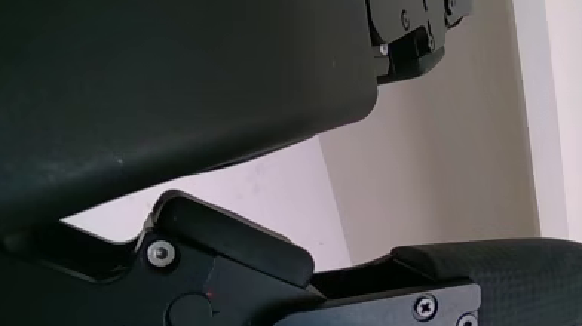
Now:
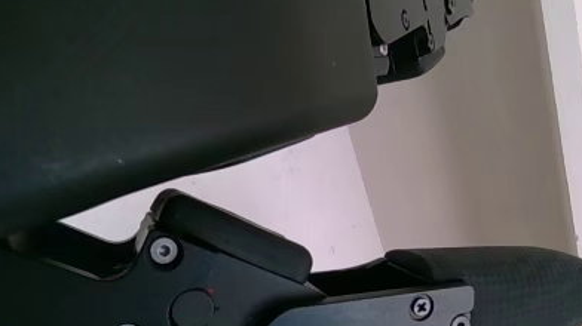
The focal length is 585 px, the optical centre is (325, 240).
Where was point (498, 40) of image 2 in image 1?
[472, 63]
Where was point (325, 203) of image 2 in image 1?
[293, 220]
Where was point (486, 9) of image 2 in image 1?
[461, 32]
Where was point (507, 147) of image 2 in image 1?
[478, 169]
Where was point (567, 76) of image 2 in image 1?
[539, 102]
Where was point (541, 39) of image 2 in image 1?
[514, 64]
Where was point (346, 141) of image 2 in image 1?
[319, 156]
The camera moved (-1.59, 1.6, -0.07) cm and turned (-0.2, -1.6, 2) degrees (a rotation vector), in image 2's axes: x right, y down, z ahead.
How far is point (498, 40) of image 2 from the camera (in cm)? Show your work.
Same point in image 1: (472, 63)
Lens distortion: small
Without the rotation = (472, 63) rotated by (0.2, 1.6, -2) degrees = (483, 54)
Shift in x = 483 - 498 = -15 px
Pixels from centre = 483 - 325 = 158 px
Depth = (focal length · move right - pixels from centre · move ahead) / shift = (585 · (-1.59) - 158 · (-0.07)) / (-15) = (-930.15 - (-11.06)) / (-15) = -919.09 / (-15) = 61.3 cm
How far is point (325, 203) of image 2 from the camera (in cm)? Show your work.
Same point in image 1: (293, 220)
Lens distortion: small
Without the rotation = (293, 220) rotated by (0.2, 1.6, -2) degrees = (309, 219)
Shift in x = 309 - 325 = -16 px
Pixels from centre = 309 - 325 = -16 px
Depth = (focal length · move right - pixels from centre · move ahead) / shift = (585 · (-1.59) - (-16) · (-0.07)) / (-16) = (-930.15 - 1.12) / (-16) = -931.27 / (-16) = 58.2 cm
